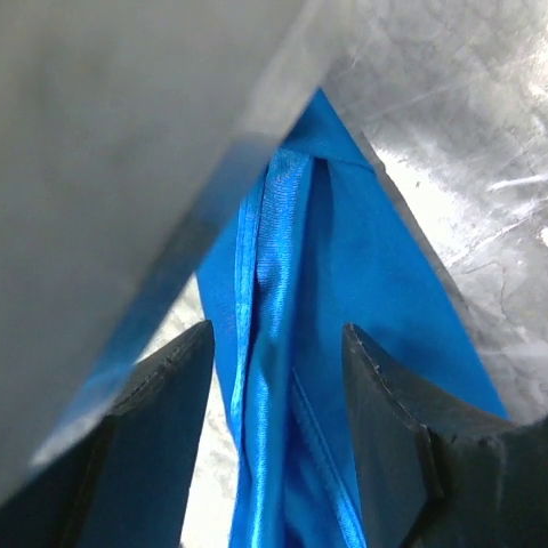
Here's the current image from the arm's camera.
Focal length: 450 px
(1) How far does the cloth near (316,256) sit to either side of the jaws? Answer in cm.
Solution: 1.5 cm to the right.
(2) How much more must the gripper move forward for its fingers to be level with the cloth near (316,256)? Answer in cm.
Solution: 3.2 cm.
